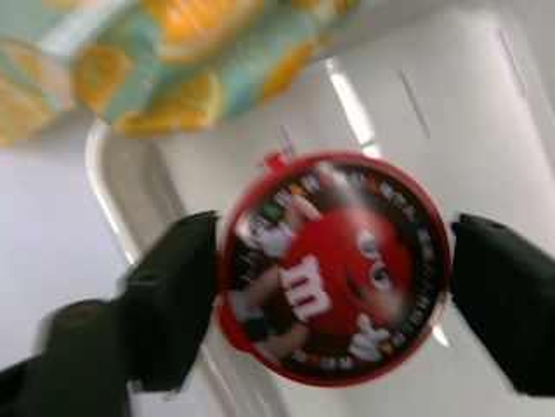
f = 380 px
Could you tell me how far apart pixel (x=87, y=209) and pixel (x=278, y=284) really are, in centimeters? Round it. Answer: It's about 11 centimeters.
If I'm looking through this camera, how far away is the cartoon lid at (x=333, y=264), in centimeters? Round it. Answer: 10 centimeters, roughly.
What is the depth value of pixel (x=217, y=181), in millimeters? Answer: It's about 174 millimeters away.
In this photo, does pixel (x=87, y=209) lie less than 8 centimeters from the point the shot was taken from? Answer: no
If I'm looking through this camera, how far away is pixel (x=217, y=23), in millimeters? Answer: Looks like 101 millimeters.
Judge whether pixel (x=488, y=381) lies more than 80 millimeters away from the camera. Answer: yes
